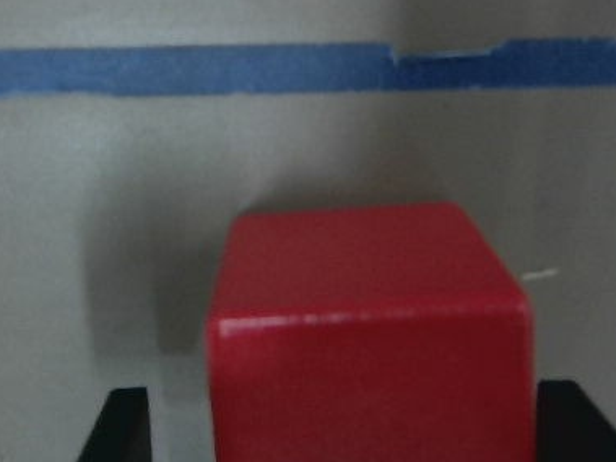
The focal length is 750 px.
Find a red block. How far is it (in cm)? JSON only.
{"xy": [371, 340], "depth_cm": 11.2}
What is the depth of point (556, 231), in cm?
16.0
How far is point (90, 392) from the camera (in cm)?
16.8
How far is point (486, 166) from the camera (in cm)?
15.7
